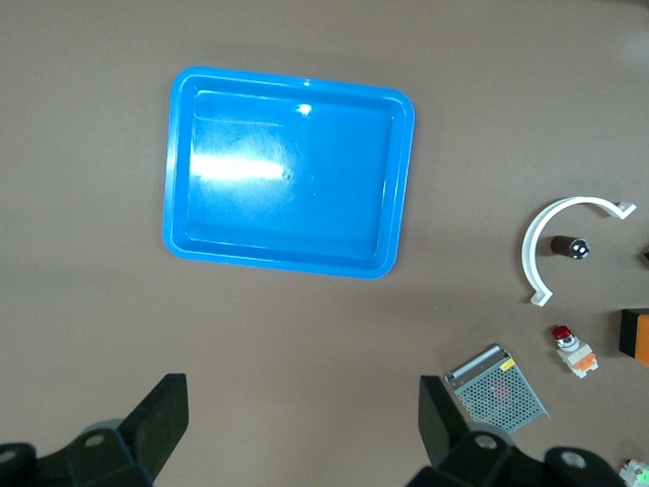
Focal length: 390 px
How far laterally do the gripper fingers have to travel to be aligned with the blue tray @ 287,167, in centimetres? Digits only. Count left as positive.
+4.9
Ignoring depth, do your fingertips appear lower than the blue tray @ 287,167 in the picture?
yes
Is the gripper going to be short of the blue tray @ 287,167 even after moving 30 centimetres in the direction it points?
yes
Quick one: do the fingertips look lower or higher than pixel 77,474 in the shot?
higher
